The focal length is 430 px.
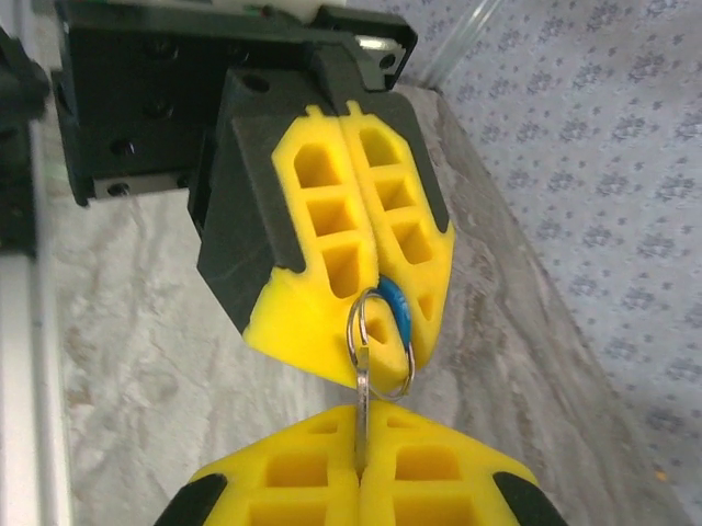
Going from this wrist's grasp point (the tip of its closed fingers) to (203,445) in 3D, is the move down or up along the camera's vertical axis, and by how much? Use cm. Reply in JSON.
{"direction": "down", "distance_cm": 12.7}

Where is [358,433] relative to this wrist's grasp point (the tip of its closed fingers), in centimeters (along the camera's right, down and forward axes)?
(0.0, -0.7, -2.1)

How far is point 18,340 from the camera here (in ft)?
1.171

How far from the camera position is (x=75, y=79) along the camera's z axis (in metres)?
0.085

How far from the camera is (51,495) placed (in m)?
0.316

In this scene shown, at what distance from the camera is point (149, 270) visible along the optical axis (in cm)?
43.9

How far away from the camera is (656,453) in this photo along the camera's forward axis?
0.656m

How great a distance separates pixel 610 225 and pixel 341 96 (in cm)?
72.0

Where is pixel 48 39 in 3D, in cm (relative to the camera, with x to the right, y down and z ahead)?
(-37.9, -27.9, 53.0)

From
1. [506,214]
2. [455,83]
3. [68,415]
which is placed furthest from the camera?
[455,83]

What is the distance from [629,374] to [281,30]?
77.5cm

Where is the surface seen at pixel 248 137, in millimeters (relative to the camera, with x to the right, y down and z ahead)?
(-21, -26, 87)

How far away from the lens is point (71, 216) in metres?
0.431

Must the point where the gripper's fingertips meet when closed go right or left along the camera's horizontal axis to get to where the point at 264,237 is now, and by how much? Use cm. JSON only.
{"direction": "left", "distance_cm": 1.9}

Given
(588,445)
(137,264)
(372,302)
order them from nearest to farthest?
(372,302)
(137,264)
(588,445)

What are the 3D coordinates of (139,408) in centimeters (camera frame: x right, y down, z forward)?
(-18.6, 12.7, 37.2)

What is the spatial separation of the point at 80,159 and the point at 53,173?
0.425m

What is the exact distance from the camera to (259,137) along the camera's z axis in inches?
3.49

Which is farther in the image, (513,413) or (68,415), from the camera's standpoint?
(513,413)

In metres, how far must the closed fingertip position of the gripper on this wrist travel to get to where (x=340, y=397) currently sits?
0.385

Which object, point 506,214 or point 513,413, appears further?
point 506,214

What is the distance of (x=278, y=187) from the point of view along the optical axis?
0.088 metres

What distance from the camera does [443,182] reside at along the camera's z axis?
0.759 meters

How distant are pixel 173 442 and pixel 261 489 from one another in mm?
363

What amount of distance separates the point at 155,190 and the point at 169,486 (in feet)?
1.038

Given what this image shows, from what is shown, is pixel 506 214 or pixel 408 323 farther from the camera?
pixel 506 214

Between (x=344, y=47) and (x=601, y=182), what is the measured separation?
0.716 meters
